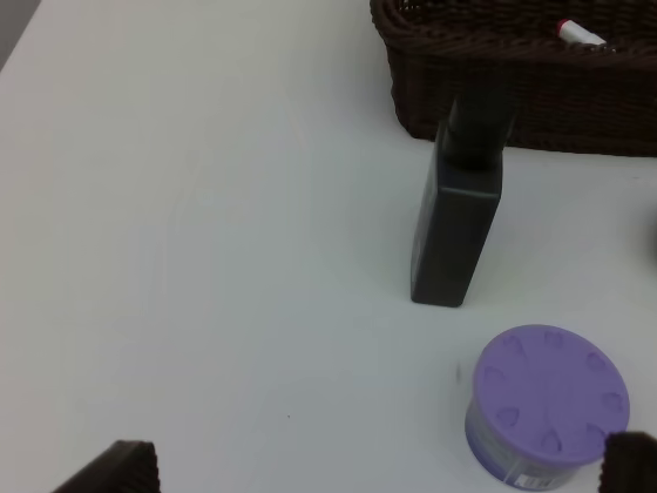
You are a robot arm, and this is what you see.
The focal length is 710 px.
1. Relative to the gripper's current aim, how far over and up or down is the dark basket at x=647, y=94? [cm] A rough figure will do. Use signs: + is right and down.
(+19, -1)
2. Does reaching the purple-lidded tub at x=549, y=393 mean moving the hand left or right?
right
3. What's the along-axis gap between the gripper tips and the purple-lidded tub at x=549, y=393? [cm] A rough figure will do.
20
